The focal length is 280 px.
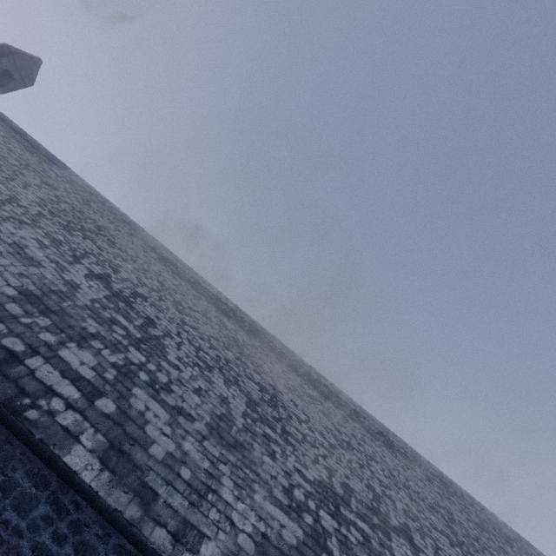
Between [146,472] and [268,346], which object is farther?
[268,346]

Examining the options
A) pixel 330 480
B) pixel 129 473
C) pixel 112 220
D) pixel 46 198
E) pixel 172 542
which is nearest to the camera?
pixel 172 542

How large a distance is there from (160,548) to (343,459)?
6173mm

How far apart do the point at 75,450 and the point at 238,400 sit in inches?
161

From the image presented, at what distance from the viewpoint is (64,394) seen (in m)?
4.70

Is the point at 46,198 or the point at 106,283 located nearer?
the point at 106,283

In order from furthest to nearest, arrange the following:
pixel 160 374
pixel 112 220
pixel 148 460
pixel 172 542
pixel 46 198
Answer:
pixel 112 220 > pixel 46 198 > pixel 160 374 > pixel 148 460 > pixel 172 542

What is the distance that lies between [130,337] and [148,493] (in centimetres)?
357

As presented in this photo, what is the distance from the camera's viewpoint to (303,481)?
21.6 ft

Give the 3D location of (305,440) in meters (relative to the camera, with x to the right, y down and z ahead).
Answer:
(0.79, 4.69, 8.05)

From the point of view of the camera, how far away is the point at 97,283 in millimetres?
7754

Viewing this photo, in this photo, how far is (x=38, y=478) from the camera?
391cm

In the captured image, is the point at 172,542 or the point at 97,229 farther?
the point at 97,229

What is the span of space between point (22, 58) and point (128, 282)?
1662 centimetres

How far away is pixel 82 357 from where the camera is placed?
5.48 meters

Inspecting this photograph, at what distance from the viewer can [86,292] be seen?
7137 mm

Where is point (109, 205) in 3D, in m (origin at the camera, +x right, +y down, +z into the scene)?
(-7.99, -3.45, 13.22)

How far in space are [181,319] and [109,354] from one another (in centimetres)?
321

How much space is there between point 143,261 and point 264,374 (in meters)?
6.34

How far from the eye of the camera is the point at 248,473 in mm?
5773

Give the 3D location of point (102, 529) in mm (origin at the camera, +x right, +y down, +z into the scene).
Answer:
(-2448, 3500, 3869)

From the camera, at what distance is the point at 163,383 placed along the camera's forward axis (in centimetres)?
632

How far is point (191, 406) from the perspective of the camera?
6.32 meters
